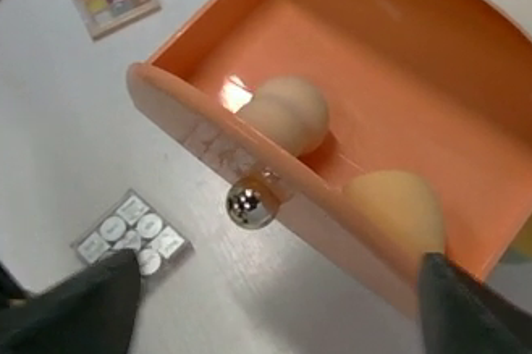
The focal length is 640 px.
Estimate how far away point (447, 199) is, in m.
0.292
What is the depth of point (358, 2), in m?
0.341
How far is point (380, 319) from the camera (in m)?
0.444
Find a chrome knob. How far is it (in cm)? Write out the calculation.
Position in the image: (253, 206)
Endpoints: (232, 186), (269, 222)
Span in the image = sqrt((269 - 232)^2 + (222 - 186)^2) = 52 px
Actual span ≈ 2.2 cm
Depth = focal length * actual span / span in the image = 640 * 2.2 / 52 = 27.1 cm
